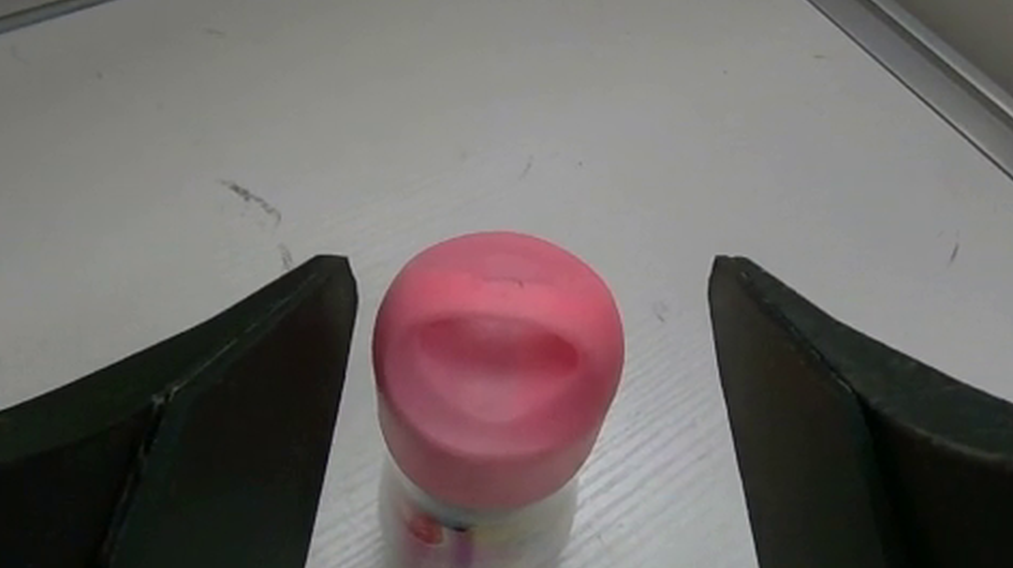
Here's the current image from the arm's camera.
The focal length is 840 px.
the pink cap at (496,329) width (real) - 0.039 metres
